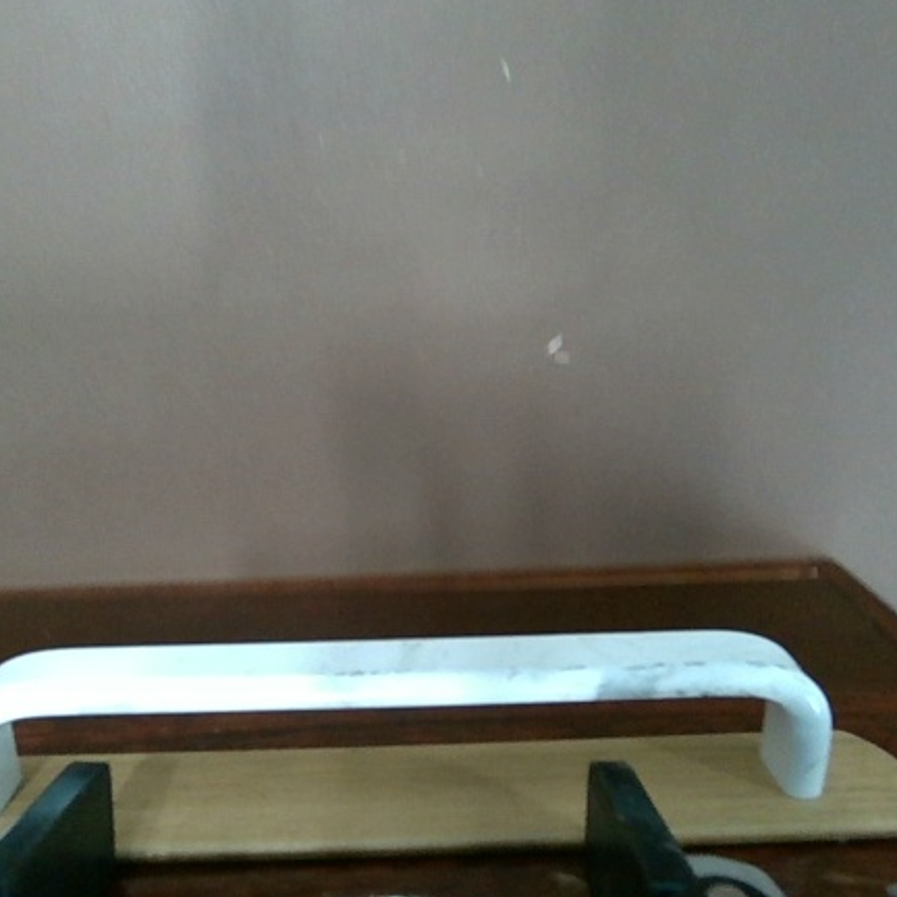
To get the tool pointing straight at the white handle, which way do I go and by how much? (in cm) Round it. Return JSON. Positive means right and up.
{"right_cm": 4, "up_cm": 3}
